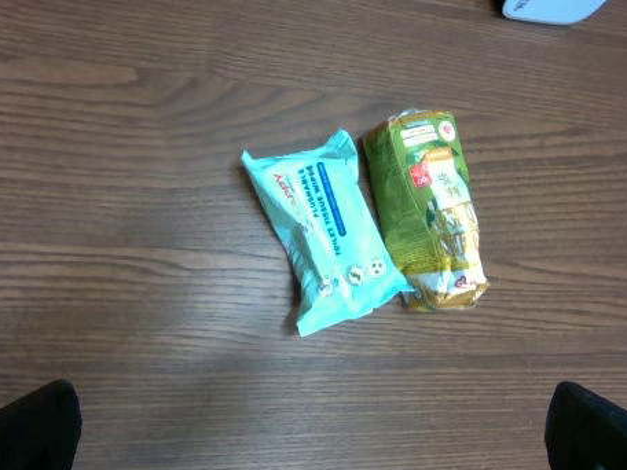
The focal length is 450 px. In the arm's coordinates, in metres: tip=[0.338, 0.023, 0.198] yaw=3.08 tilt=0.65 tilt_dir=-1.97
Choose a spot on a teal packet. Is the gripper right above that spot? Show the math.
Teal packet: at (351, 279)
Where the gripper would land: (226, 344)
Offset right in the image ≈ 0.075 m
Offset up in the image ≈ 0.042 m
Image right, in the arm's axes = (cos(yaw), sin(yaw)) = (cos(3.08), sin(3.08)) = (-0.998, 0.062)
Image up, in the arm's axes = (-sin(yaw), cos(yaw)) = (-0.062, -0.998)
Move = offset right × image right + offset up × image up = 0.075 × (-0.998, 0.062) + 0.042 × (-0.062, -0.998) = (-0.077, -0.037) m
Goal = tip + move = (0.338, 0.023) + (-0.077, -0.037) = (0.261, -0.014) m
Length of the move = √((-0.077)² + (-0.037)²) = 0.085 m
Lined up (within 0.02 m)? 0.085 ≥ 0.02, so no
